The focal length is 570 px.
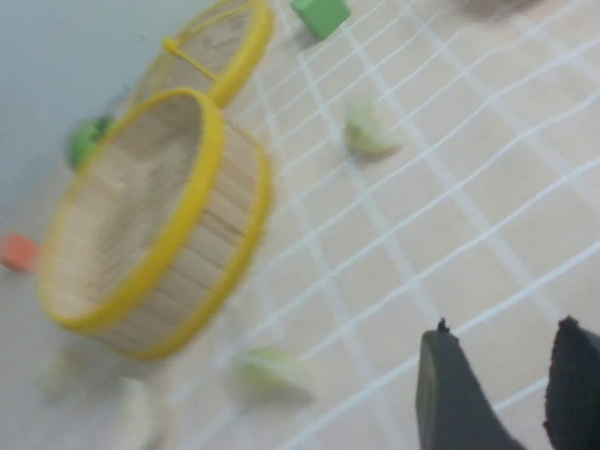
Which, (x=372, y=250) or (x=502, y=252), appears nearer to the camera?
(x=502, y=252)

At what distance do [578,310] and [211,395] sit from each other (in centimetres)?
23.7

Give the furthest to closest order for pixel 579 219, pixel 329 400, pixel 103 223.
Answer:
pixel 103 223 → pixel 329 400 → pixel 579 219

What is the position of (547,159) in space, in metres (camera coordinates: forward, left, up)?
(0.280, -0.119, 0.031)

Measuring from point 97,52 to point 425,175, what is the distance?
562 millimetres

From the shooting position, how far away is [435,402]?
0.088 metres

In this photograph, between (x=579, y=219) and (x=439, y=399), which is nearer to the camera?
(x=439, y=399)

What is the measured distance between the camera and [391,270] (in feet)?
1.073

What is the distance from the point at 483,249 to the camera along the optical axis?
0.285 m

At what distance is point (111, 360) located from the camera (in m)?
0.435

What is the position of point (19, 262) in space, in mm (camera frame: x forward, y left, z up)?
(690, 346, -47)

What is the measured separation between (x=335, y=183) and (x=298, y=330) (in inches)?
4.30

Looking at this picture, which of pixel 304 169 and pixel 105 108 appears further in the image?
pixel 105 108

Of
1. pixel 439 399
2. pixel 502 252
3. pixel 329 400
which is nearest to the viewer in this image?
pixel 439 399

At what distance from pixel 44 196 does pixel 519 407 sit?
79.1cm

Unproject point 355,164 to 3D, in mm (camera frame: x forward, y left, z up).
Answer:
(398, -39, 42)

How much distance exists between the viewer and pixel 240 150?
39.4 centimetres

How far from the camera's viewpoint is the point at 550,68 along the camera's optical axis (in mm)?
306

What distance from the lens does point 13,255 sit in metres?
0.701

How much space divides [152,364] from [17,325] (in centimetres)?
29.2

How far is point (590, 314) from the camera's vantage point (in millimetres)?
231

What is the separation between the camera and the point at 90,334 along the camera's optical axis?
374 millimetres

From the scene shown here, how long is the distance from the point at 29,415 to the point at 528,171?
0.447 meters
